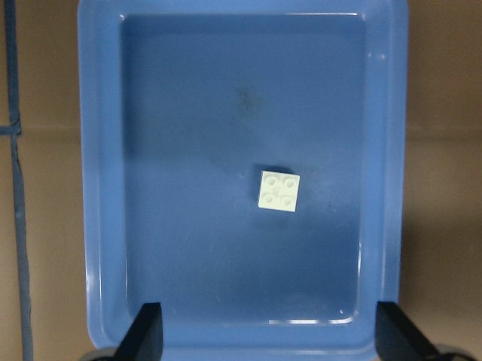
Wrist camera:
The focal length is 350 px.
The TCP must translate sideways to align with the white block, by 0.7 inches to the right.
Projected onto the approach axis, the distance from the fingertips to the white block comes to 5.7 inches.
